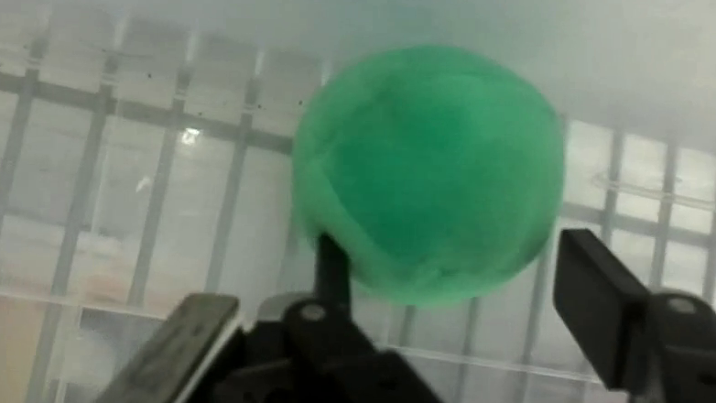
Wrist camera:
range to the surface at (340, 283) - 14 cm
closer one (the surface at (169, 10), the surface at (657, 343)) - The surface at (657, 343)
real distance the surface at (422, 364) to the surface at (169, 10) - 12 cm
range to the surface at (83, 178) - 19 cm
